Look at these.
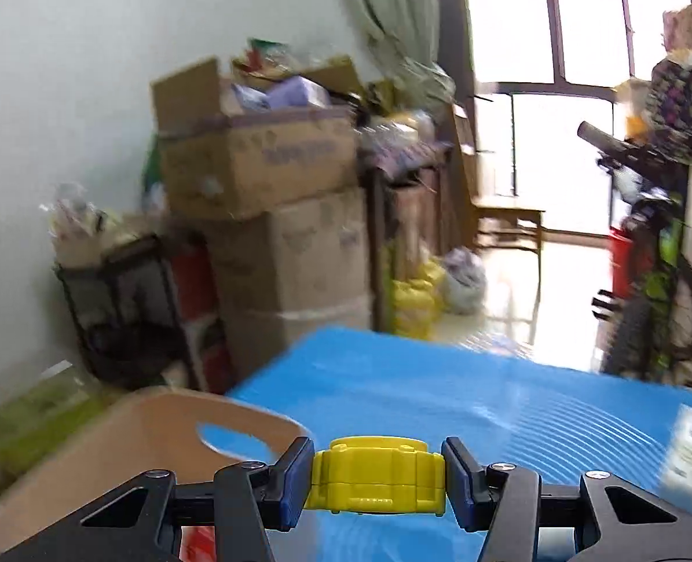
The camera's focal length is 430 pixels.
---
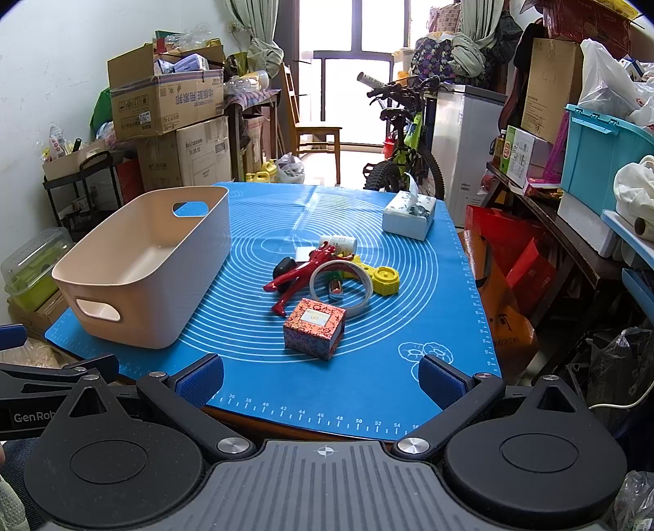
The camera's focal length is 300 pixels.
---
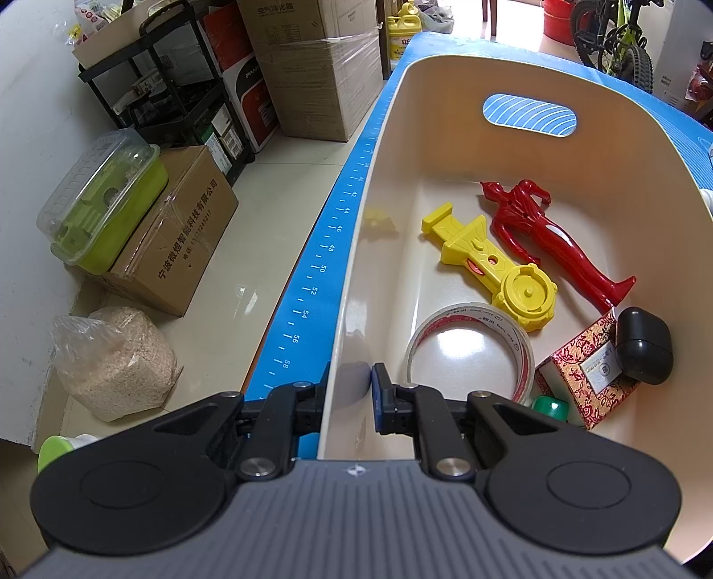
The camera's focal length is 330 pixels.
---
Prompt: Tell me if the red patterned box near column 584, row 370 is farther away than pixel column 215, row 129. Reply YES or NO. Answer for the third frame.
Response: NO.

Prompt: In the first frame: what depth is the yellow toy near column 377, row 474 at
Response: About 0.4 feet.

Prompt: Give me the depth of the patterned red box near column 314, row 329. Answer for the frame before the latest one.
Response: Looks like 1.1 feet.

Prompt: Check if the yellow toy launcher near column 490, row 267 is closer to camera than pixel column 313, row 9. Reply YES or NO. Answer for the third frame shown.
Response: YES.

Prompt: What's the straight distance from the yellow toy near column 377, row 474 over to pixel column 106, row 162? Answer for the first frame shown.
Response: approx 4.6 feet

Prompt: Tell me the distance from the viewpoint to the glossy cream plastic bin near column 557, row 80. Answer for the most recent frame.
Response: The depth is 0.6 feet.

